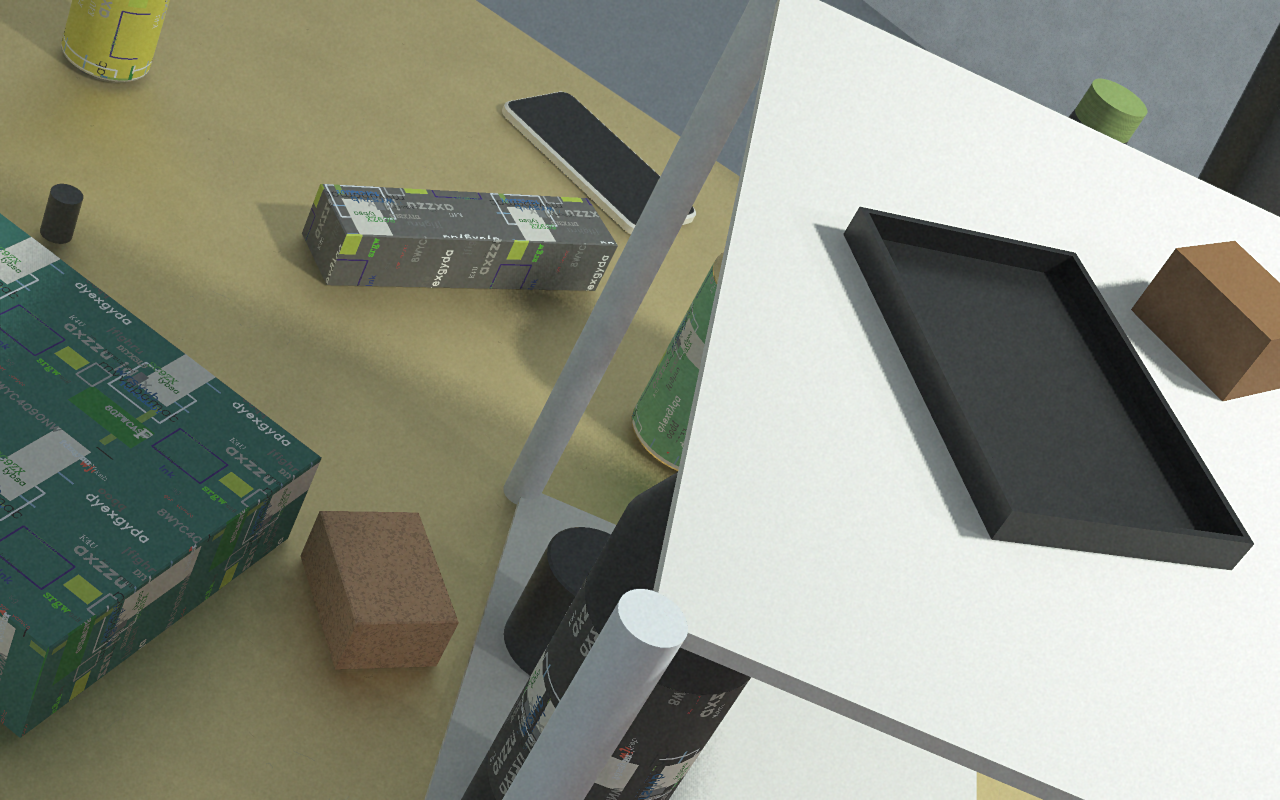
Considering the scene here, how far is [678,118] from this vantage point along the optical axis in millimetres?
3345

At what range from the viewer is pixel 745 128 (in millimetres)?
3418

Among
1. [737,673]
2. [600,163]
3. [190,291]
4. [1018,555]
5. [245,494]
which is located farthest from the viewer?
[600,163]

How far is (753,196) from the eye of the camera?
2.202ft

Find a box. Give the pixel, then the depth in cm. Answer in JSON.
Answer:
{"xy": [456, 239], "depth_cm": 108.8}

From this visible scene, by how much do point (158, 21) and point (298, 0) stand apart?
0.186 m

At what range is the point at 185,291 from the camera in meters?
1.017

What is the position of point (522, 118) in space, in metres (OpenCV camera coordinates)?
(-0.079, -0.190, 1.276)

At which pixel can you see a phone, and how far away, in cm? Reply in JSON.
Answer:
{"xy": [587, 154], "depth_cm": 127.5}

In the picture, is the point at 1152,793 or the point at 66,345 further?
the point at 66,345

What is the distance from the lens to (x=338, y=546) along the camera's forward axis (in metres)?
0.875

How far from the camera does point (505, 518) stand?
3.237 ft

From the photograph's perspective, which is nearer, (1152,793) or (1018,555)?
(1152,793)

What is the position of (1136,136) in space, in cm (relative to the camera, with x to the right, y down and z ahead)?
(99.3, -52.7, 378.1)

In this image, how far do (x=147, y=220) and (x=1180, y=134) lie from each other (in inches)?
118.98

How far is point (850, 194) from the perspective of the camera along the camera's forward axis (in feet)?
2.302

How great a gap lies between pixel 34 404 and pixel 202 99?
376 mm

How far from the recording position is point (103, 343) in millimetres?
876

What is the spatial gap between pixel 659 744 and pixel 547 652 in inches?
2.39
